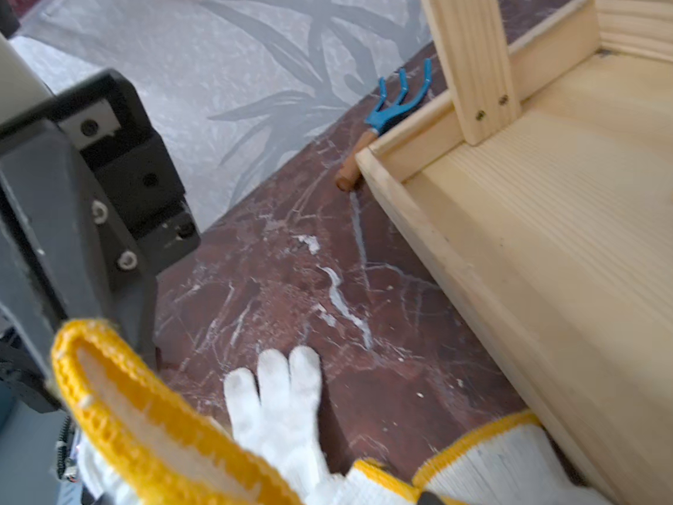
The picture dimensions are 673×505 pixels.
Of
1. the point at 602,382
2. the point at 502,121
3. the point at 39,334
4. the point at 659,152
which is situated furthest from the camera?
the point at 502,121

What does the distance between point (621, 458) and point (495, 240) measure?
177mm

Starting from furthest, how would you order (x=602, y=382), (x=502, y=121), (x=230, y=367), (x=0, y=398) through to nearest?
(x=0, y=398)
(x=502, y=121)
(x=230, y=367)
(x=602, y=382)

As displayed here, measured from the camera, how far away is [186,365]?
1.350 ft

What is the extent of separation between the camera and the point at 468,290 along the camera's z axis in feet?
0.795

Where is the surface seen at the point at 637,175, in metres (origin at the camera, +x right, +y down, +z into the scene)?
(0.191, -0.045, 0.304)

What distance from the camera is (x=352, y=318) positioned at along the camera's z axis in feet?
1.127

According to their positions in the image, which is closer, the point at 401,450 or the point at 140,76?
the point at 401,450

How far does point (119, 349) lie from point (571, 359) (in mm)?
241

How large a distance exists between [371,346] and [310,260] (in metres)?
0.137

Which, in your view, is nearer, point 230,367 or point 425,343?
point 425,343

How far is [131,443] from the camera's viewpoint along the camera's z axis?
6.4cm

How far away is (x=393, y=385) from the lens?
0.931 ft

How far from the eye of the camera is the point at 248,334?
0.395m

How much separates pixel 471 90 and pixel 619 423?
10.44 inches

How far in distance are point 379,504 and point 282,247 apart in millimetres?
299

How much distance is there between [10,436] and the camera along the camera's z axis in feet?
1.600

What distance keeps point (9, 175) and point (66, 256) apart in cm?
3.2

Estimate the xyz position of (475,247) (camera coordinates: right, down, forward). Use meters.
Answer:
(0.101, -0.002, 0.326)

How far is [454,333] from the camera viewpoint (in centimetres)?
29.1

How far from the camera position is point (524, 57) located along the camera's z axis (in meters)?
0.397

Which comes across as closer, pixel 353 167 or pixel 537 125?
pixel 537 125

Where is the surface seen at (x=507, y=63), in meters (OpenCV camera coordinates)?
(0.137, -0.146, 0.376)
